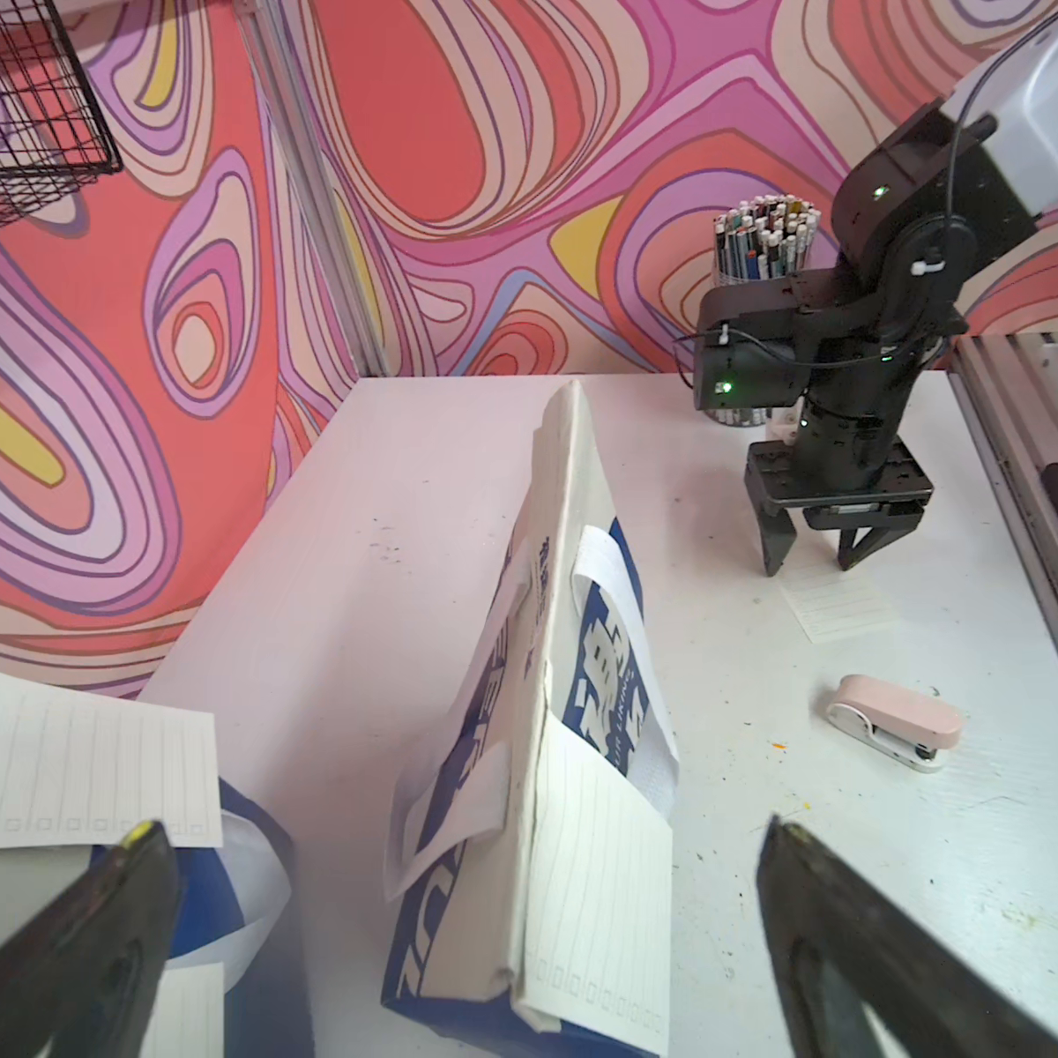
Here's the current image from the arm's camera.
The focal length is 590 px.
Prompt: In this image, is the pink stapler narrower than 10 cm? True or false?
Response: True

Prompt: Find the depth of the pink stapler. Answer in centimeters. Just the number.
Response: 37.2

